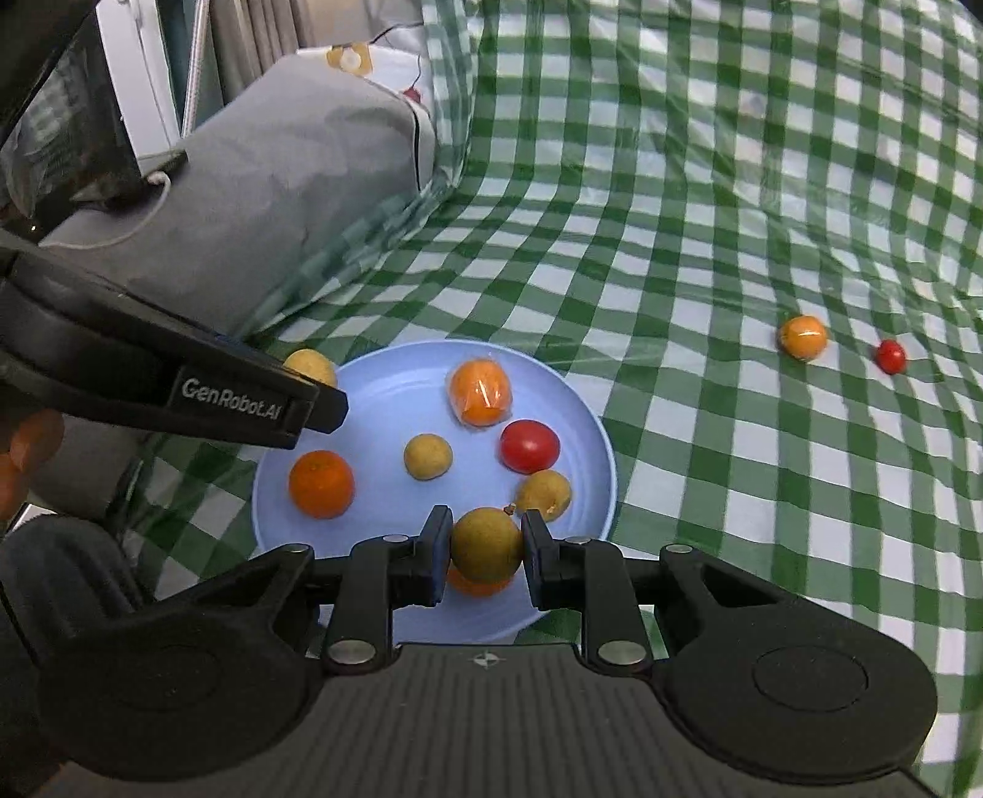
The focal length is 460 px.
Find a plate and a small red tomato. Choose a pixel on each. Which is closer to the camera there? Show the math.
Plate: pixel (397, 386), depth ≈ 29.3 cm
Small red tomato: pixel (527, 444), depth ≈ 24.6 cm
Comparison: 24.6 < 29.3
Closer to the camera: small red tomato
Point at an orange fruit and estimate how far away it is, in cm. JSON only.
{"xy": [322, 480], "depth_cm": 22.8}
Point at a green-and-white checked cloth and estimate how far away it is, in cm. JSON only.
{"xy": [677, 178], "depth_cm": 43.6}
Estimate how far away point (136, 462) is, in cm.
25.5
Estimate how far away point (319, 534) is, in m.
0.232
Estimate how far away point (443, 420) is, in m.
0.280
